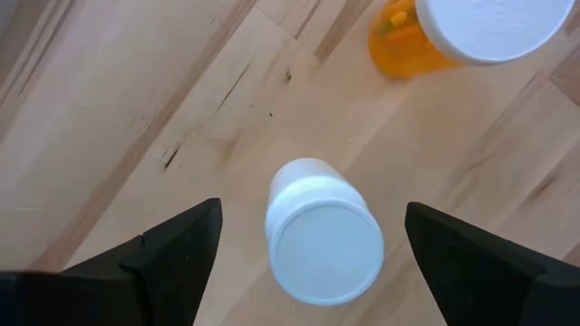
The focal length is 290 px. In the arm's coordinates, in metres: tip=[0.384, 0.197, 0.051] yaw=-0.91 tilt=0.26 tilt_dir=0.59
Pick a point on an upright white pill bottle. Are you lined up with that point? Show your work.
Upright white pill bottle: at (323, 233)
Going straight down, the gripper lands at: (319, 216)
Gap right in the picture: about -0.001 m
Gap up in the picture: about 0.001 m
Picture right, in the arm's axes = (cos(yaw), sin(yaw)) = (cos(-0.91), sin(-0.91)) = (0.614, -0.790)
Picture up, in the arm's axes = (-sin(yaw), cos(yaw)) = (0.790, 0.614)
Move = gap right * picture right + gap up * picture up = -0.001 * (0.614, -0.790) + 0.001 * (0.790, 0.614) = (0.000, 0.001) m
Target = tip + move = (0.384, 0.197) + (0.000, 0.001) = (0.384, 0.198) m
Length of the move = sqrt(0.000^2 + 0.001^2) = 0.001 m
Lined up (within 0.02 m)? 0.001 < 0.02, so yes
